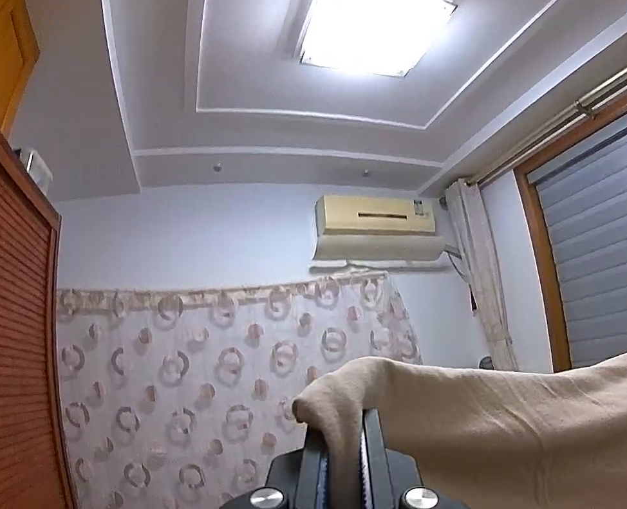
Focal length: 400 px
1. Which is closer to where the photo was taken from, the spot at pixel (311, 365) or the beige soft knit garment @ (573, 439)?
That's the beige soft knit garment @ (573, 439).
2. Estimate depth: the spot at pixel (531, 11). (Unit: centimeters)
Looks like 128.1 centimeters.
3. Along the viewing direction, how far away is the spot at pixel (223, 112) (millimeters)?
I'd estimate 1884 millimeters.
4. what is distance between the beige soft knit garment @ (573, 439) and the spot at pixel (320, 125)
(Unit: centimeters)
Just about 210.5 centimeters.
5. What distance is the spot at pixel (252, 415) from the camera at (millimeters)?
Estimated at 2063 millimeters.
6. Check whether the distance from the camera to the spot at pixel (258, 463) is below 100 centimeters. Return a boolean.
false
